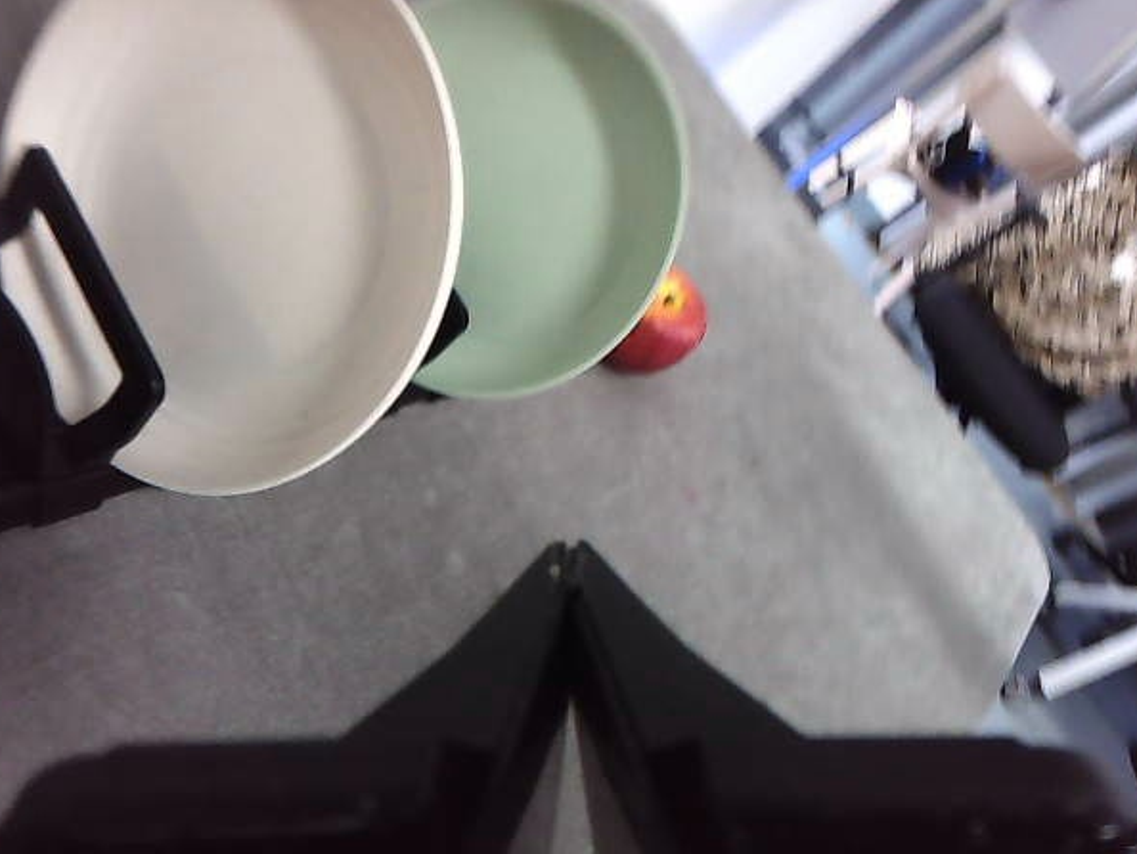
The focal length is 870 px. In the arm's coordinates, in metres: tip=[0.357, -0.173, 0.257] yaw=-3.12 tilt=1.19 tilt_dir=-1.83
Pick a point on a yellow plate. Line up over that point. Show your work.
Yellow plate: at (228, 224)
Spot straight below the gripper: below the picture
Offset right in the picture ≈ -0.057 m
Offset up in the picture ≈ 0.204 m
Picture right, in the arm's axes = (cos(yaw), sin(yaw)) = (cos(-3.12), sin(-3.12)) = (-1.000, -0.022)
Picture up, in the arm's axes = (-sin(yaw), cos(yaw)) = (0.022, -1.000)
Move = offset right · picture right + offset up · picture up = -0.057 · (-1.000, -0.022) + 0.204 · (0.022, -1.000) = (0.061, -0.203) m
Goal = tip + move = (0.357, -0.173) + (0.061, -0.203) = (0.418, -0.376) m
Distance to move = √(0.061² + (-0.203)²) = 0.212 m
Lined up before the move (within 0.02 m)? 0.212 ≥ 0.02, so no
